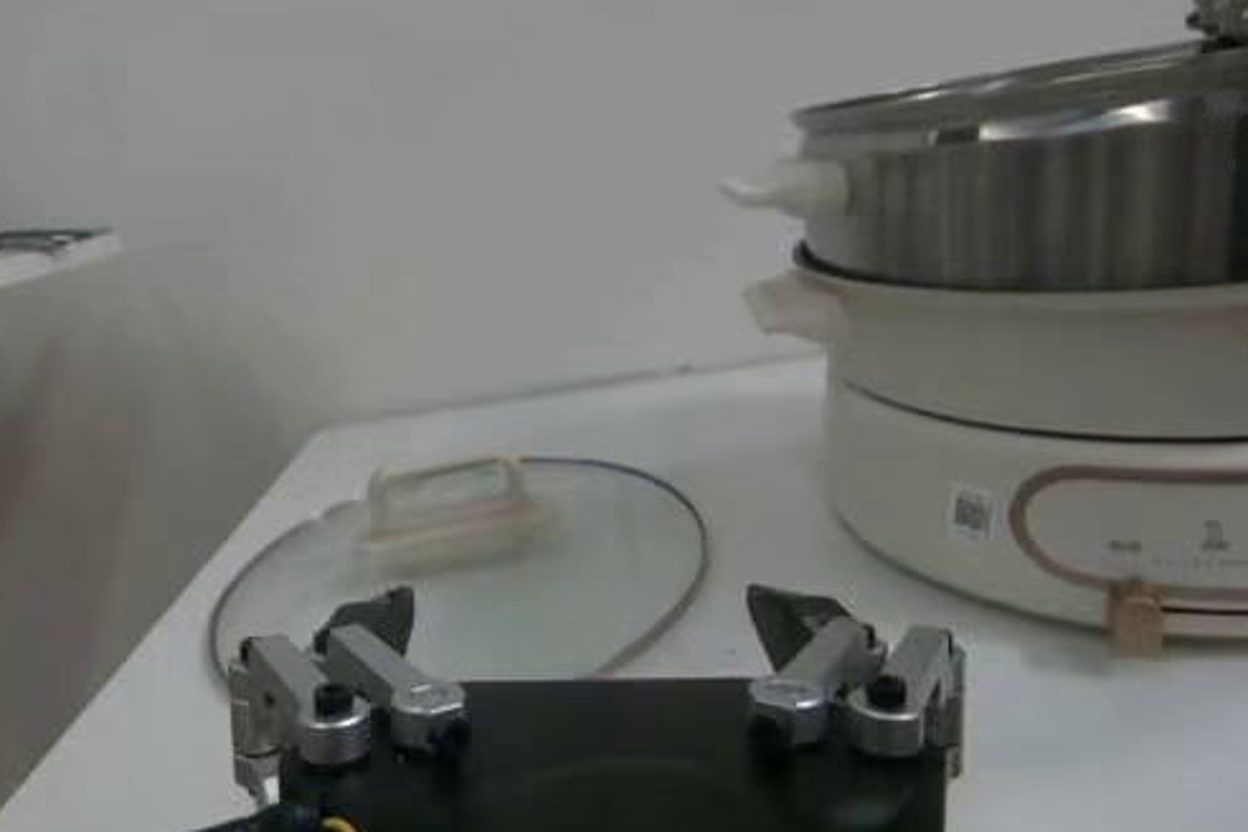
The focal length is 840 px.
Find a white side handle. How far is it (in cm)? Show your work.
Location: (800, 188)
Opposite edges: (721, 187), (848, 187)
Size in pixels = 848 - 721 = 127 px
Real size ~ 6.0 cm
Depth = focal length * real size / size in pixels = 840 * 6.0 / 127 = 39.7 cm
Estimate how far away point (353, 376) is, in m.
0.790
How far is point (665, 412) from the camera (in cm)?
67.6
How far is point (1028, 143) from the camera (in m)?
0.288
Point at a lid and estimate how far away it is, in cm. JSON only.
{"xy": [546, 549], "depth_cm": 49.4}
